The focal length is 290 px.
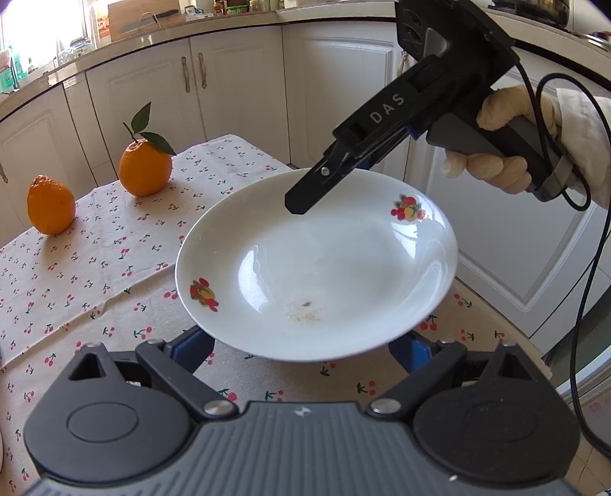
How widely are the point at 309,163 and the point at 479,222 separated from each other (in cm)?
78.8

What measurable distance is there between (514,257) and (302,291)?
687mm

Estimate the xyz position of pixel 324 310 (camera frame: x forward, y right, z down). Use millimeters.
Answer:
(162, 13, 31)

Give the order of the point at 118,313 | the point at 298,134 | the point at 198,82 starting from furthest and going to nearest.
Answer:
the point at 298,134 → the point at 198,82 → the point at 118,313

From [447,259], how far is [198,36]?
1.068 m

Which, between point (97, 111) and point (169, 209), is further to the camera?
point (97, 111)

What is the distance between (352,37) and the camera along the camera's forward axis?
0.648 meters

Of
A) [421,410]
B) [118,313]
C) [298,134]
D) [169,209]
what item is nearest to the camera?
[421,410]

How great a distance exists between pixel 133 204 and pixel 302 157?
981 mm

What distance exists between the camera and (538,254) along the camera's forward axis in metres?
0.520

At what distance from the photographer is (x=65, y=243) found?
29.8cm

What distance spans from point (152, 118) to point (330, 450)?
3.609ft

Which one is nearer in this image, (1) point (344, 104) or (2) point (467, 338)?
(2) point (467, 338)

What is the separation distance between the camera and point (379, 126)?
0.423ft

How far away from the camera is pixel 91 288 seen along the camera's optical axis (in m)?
0.242

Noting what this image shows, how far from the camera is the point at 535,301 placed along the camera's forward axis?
56.5 centimetres

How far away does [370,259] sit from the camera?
0.614ft

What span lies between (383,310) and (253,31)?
1.129 meters

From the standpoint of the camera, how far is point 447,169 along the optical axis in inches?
6.99

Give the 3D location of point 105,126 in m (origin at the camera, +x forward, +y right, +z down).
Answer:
(0.736, -0.686, -0.455)

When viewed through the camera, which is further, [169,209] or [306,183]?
[169,209]

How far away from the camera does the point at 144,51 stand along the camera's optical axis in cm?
65.7

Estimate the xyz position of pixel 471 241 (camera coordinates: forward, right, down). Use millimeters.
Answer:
(692, 469, -43)
